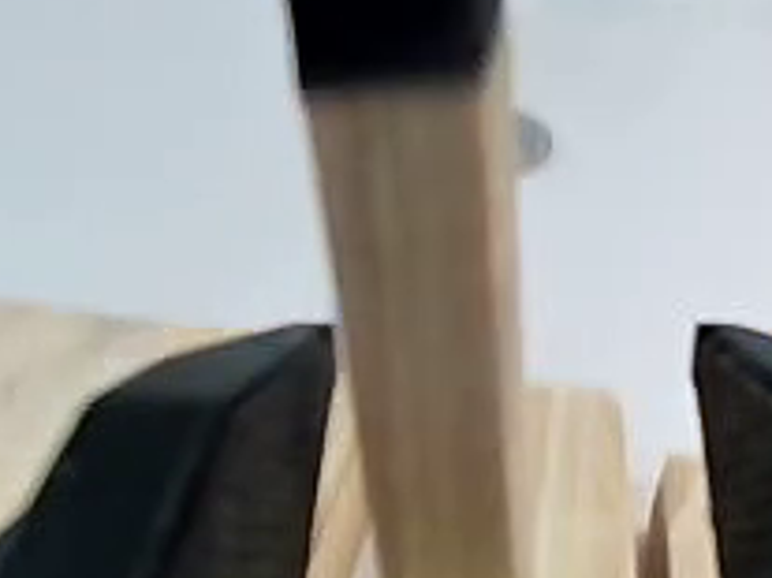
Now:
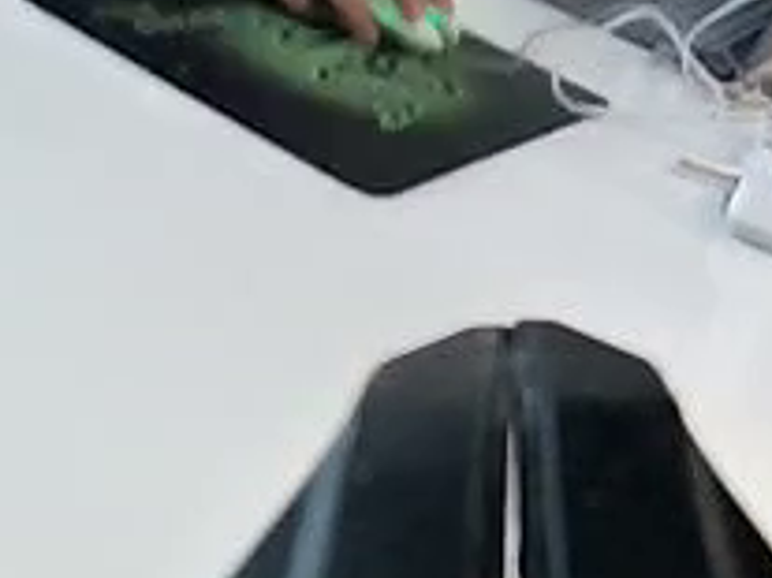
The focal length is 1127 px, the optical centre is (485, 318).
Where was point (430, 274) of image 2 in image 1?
out of view
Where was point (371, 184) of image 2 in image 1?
out of view
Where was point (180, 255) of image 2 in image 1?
out of view
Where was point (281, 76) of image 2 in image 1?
out of view
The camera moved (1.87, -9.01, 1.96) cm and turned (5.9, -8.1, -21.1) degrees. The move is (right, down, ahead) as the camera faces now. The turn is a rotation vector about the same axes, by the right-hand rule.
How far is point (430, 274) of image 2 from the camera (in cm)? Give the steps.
Same point in image 1: out of view, so can't triangulate
Estimated depth ≈ 47.6 cm
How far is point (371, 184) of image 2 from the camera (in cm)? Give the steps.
Same point in image 1: out of view, so can't triangulate
Estimated depth ≈ 53.4 cm
